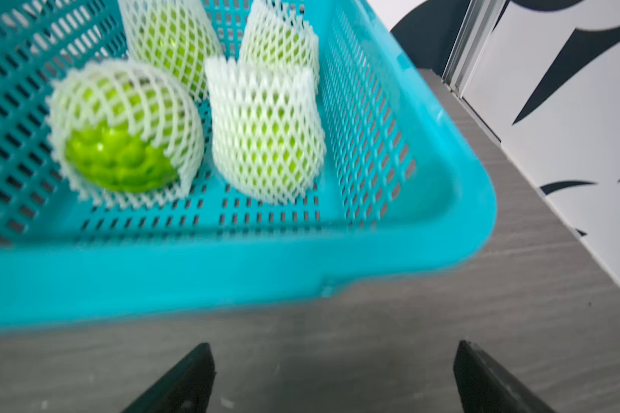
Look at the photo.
**What left/right and up/down correction puts the teal basket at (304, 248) dead ahead of the jaws in cm?**
left 1.0 cm, up 5.1 cm

